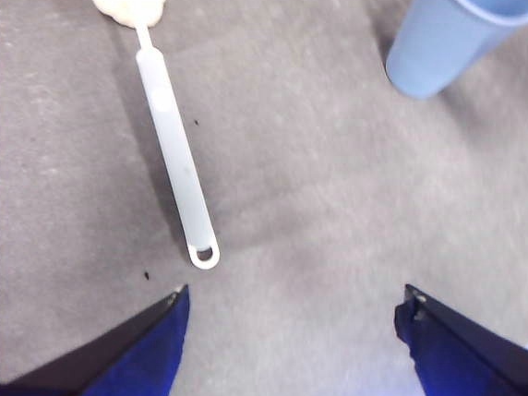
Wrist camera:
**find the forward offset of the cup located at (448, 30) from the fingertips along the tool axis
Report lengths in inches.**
8.0 inches

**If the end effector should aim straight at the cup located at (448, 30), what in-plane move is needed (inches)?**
4.1 inches to the right / 3.6 inches up

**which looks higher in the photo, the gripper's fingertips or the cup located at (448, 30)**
the cup located at (448, 30)

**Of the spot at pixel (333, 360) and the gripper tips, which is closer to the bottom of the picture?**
the spot at pixel (333, 360)

